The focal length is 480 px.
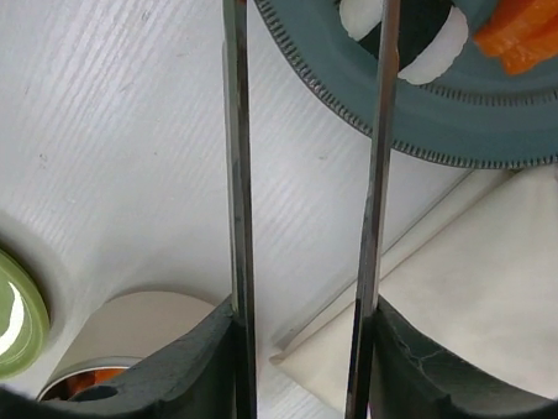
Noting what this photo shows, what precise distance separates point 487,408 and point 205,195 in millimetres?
208

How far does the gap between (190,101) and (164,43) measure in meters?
0.027

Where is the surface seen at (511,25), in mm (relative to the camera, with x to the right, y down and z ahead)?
(89, -71, 183)

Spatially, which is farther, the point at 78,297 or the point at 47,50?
the point at 78,297

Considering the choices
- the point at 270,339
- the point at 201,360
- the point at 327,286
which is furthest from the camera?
the point at 270,339

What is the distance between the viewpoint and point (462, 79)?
20.5 centimetres

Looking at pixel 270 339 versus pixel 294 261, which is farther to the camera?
pixel 270 339

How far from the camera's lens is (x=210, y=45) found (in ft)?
0.715

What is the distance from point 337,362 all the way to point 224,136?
147mm

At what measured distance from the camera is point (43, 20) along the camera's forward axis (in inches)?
8.62

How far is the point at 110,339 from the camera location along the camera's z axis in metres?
0.244

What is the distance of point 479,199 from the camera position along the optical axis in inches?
9.06

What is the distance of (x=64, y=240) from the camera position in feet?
0.898

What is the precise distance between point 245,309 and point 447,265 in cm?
15.1

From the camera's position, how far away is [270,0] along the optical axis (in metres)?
0.189

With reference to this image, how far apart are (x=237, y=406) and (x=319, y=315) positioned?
17.4 centimetres

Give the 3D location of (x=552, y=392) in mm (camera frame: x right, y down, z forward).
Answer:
(168, 112, 276)

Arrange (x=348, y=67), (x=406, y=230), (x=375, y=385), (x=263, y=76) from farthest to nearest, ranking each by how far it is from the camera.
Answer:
(x=406, y=230), (x=263, y=76), (x=348, y=67), (x=375, y=385)

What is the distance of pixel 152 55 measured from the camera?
0.222 meters

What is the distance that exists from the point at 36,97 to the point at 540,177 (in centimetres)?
23.5

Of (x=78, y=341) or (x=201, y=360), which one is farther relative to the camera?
(x=78, y=341)

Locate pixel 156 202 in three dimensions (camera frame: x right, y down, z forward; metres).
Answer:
(-0.064, -0.003, 0.257)

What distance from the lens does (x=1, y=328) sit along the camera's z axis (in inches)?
11.57
